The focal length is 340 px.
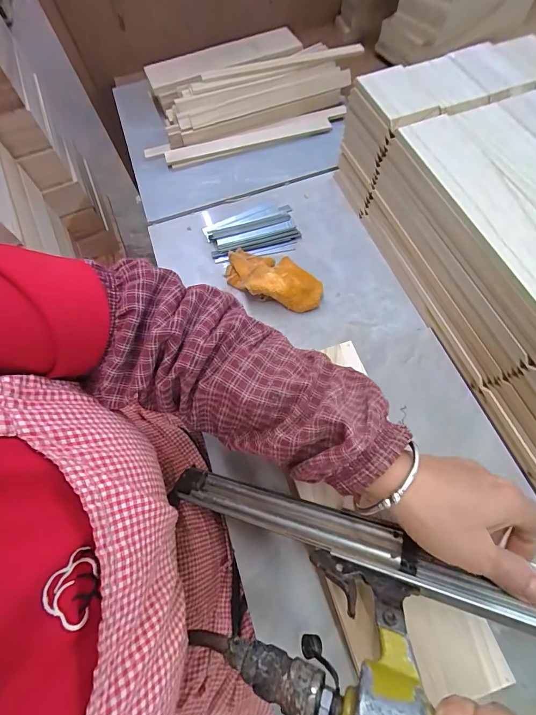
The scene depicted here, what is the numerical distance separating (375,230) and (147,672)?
1.671 ft

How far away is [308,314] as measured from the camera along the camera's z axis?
44.8 centimetres

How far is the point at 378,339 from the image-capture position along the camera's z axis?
42.2cm

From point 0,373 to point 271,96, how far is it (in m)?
0.625

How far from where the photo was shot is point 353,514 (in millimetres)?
259

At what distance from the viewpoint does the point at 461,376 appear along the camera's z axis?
1.272ft

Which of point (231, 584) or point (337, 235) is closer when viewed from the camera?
point (231, 584)

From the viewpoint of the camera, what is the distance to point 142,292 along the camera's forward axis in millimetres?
213

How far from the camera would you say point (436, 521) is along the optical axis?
19.5 centimetres

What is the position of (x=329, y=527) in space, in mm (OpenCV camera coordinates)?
(46, 128, 256)

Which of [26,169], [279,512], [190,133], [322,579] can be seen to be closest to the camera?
[279,512]

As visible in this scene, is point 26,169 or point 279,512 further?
point 26,169

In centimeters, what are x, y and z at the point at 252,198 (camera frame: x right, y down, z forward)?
(-2.5, -25.3, 54.0)

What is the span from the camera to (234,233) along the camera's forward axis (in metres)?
0.494

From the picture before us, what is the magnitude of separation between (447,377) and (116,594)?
1.219 ft

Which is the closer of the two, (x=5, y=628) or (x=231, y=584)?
(x=5, y=628)

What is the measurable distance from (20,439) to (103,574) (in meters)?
0.071

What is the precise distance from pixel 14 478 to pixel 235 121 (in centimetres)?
62.0

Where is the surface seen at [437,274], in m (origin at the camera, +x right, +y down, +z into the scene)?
(0.190, -0.092, 0.379)

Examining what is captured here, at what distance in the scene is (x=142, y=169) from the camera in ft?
1.982

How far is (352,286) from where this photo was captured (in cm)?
45.6

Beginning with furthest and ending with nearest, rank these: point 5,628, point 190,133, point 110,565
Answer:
point 190,133
point 110,565
point 5,628

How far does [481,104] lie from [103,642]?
536mm
